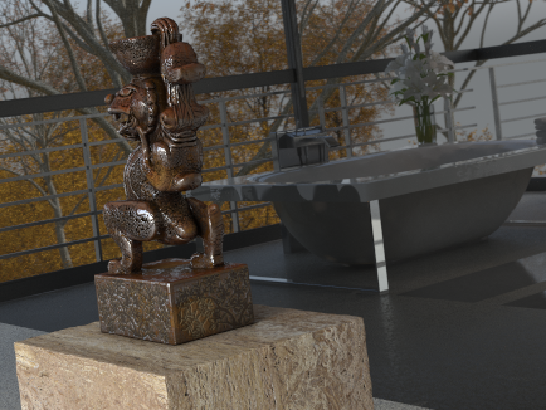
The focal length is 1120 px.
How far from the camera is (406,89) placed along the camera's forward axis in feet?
10.5

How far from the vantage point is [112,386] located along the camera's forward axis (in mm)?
1222

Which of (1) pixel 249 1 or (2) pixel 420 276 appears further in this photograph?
(1) pixel 249 1

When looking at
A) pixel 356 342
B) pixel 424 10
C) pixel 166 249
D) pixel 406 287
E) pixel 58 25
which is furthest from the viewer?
pixel 58 25

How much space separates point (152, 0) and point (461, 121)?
1435 millimetres

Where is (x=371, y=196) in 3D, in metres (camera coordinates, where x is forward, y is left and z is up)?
(3.37, -0.29, 0.03)

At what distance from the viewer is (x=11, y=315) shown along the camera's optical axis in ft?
17.2

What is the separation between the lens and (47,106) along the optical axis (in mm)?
4711

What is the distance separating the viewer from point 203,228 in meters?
1.34

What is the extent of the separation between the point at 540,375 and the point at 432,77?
84 centimetres

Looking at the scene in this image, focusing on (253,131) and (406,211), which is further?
(253,131)

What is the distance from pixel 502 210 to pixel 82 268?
2187mm

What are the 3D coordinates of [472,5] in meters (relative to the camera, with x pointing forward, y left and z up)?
(2.99, -0.52, 0.53)

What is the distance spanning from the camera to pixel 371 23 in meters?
3.26

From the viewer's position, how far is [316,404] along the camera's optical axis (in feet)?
4.21

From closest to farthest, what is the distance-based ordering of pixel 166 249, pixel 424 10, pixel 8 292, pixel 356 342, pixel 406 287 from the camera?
pixel 356 342
pixel 424 10
pixel 406 287
pixel 166 249
pixel 8 292

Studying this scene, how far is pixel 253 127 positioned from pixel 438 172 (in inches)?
30.6

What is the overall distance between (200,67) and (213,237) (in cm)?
20

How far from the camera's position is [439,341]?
129 inches

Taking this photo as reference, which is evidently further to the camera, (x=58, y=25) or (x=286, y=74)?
(x=58, y=25)

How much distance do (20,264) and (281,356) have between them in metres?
4.03

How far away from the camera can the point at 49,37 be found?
4611mm

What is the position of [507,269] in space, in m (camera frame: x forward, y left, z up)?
(3.05, -0.61, -0.17)
